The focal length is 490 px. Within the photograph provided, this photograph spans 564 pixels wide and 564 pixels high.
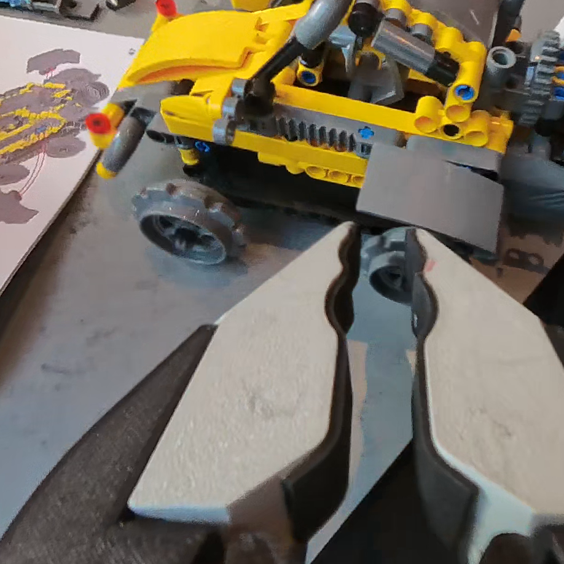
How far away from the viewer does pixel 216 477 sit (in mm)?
72

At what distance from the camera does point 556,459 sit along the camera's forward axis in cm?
6.4

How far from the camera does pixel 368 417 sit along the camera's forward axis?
16.8cm

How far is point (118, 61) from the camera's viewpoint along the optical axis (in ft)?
0.814

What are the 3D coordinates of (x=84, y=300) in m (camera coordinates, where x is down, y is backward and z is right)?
(0.006, -0.200, -0.068)

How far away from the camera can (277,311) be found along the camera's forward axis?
101mm

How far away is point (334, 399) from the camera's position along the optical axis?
3.14 inches

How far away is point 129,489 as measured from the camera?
72 mm

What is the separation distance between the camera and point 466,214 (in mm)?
132

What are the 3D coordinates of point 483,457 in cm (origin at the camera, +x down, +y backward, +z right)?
(2.5, -6.6, 2.9)

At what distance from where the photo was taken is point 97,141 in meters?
0.194
